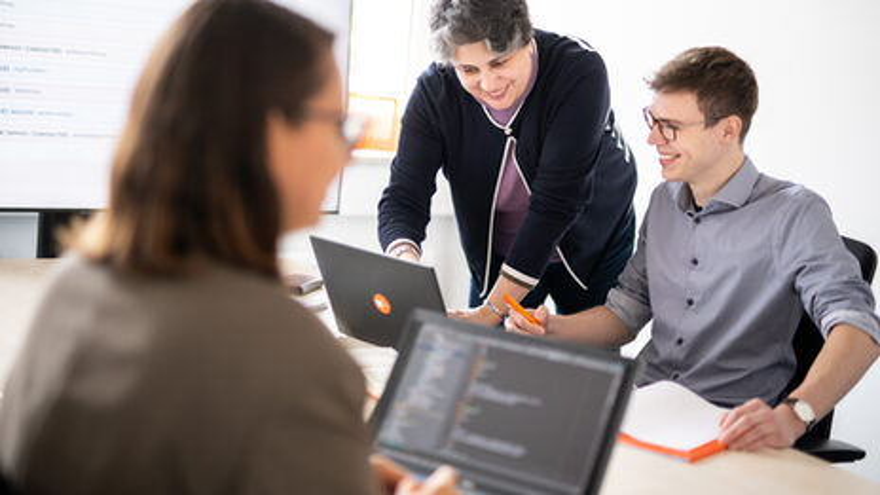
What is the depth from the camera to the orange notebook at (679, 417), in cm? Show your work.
Opposite edges: (623, 418), (726, 447)
Actual size across the line of sight ≈ 17.5 cm
Apparent size = √((726 − 623)² + (447 − 418)²) = 107 px
Focal length ≈ 890 px
Depth = focal length × actual size / apparent size = 890 × 17.5 / 107 = 145.6 cm
